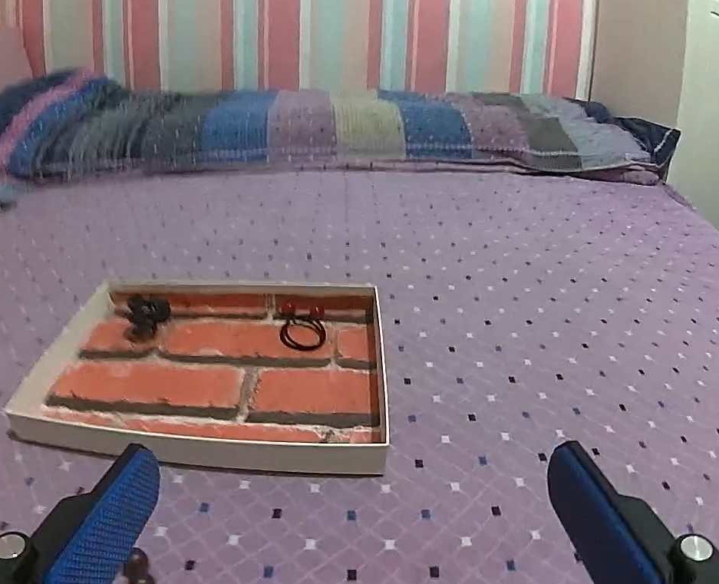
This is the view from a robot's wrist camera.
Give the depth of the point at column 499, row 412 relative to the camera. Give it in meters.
About 0.405 meters
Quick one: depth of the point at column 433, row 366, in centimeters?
About 46.3 centimeters
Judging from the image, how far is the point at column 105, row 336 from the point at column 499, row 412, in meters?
About 0.423 meters
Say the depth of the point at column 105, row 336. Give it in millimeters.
About 480 millimeters
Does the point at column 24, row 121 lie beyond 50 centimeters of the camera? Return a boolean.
True
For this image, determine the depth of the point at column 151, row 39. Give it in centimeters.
About 148.3 centimeters
